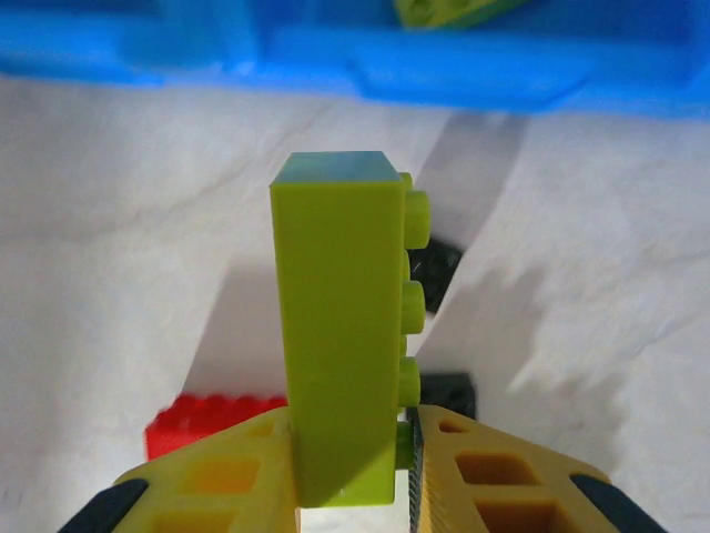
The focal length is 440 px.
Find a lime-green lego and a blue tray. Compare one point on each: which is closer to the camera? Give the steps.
Lime-green lego: at (346, 213), depth ≈ 6.5 cm
Blue tray: at (635, 56), depth ≈ 12.8 cm
Compare the depths: 6.5 < 12.8
Closer to the camera: lime-green lego
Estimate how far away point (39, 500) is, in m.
0.245
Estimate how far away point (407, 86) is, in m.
0.151
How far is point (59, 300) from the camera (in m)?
0.226
